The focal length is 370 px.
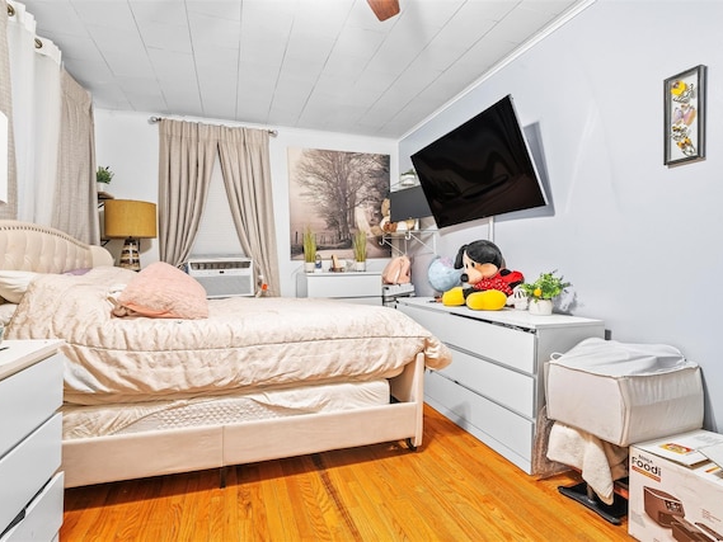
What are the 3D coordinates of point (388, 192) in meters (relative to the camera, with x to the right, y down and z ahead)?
(0.31, -0.94, 4.43)

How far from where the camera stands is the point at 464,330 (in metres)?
2.27

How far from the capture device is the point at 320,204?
13.5ft

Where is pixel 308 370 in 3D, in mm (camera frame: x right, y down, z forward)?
(-248, 458, 1707)

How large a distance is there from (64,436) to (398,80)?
306 centimetres

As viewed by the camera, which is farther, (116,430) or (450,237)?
(450,237)

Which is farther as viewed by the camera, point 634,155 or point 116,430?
point 634,155

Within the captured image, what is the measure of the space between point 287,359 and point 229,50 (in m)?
2.17

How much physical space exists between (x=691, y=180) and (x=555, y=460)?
4.42ft

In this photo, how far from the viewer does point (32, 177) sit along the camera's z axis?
7.22 feet

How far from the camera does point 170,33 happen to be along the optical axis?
7.62 ft

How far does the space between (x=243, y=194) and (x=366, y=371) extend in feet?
8.72

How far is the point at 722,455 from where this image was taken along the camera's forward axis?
4.09ft

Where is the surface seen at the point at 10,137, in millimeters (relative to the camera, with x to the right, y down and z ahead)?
(-1825, -694, 1873)

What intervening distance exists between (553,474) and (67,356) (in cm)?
218

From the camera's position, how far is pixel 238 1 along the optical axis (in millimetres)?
2048

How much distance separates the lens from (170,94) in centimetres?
315

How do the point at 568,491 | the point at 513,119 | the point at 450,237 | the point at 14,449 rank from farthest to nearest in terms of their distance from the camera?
the point at 450,237 → the point at 513,119 → the point at 568,491 → the point at 14,449

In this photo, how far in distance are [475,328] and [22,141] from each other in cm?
282

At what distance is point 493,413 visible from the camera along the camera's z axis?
6.69ft

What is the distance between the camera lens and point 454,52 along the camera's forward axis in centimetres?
258

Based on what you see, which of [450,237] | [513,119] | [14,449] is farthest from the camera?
[450,237]

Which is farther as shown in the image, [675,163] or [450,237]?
[450,237]
